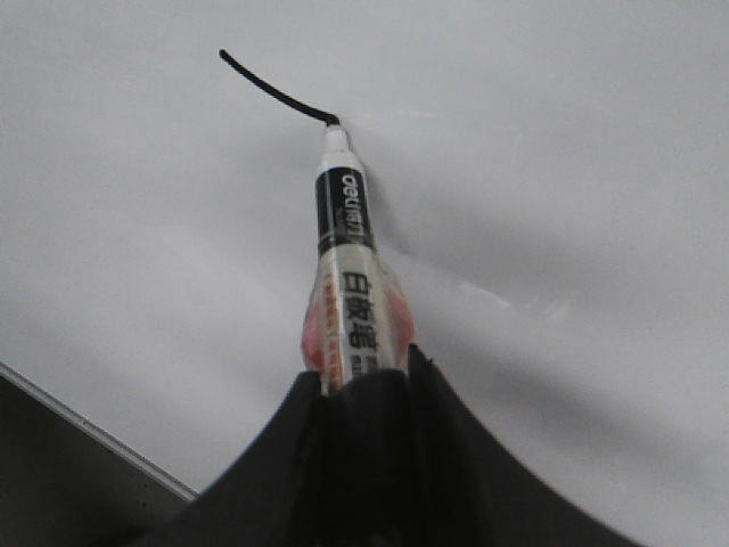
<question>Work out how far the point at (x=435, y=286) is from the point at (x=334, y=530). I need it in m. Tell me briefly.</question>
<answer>A string stretched from the point at (x=435, y=286) to the point at (x=334, y=530) would measure 0.141 metres.</answer>
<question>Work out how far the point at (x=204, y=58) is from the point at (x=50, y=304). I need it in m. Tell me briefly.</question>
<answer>A string stretched from the point at (x=204, y=58) to the point at (x=50, y=304) would measure 0.218 metres.</answer>
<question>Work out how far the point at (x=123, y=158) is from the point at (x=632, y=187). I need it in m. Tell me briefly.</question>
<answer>A string stretched from the point at (x=123, y=158) to the point at (x=632, y=187) would measure 0.202 metres.</answer>
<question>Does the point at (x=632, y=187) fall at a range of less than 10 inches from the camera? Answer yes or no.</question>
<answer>yes</answer>
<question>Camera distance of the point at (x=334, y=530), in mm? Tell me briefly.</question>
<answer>The point at (x=334, y=530) lies at roughly 63 millimetres from the camera.</answer>
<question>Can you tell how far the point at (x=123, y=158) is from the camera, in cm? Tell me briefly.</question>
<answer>The point at (x=123, y=158) sits 24.6 centimetres from the camera.</answer>
